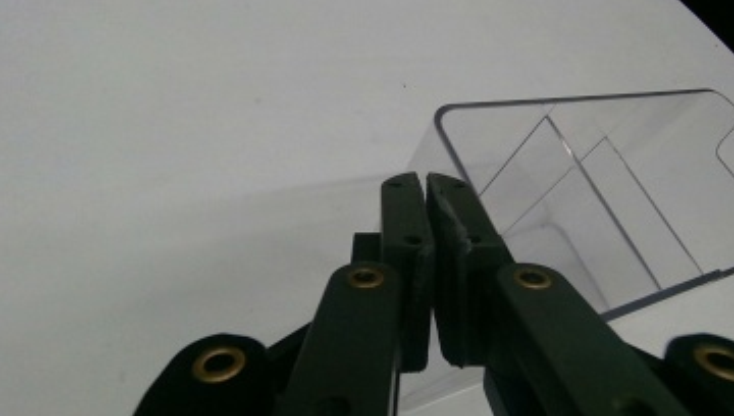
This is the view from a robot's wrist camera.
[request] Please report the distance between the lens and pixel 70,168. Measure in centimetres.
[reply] 18.4 cm
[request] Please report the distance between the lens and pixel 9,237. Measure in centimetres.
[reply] 16.4 cm
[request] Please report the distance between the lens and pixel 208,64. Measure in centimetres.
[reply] 23.1 cm
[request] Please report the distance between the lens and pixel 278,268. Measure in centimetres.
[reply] 18.4 cm
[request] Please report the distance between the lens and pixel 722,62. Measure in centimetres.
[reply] 40.8 cm
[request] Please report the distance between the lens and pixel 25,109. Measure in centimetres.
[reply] 19.2 cm
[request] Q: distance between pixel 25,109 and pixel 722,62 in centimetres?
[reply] 54.5 cm
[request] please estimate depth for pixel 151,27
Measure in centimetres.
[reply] 23.4 cm
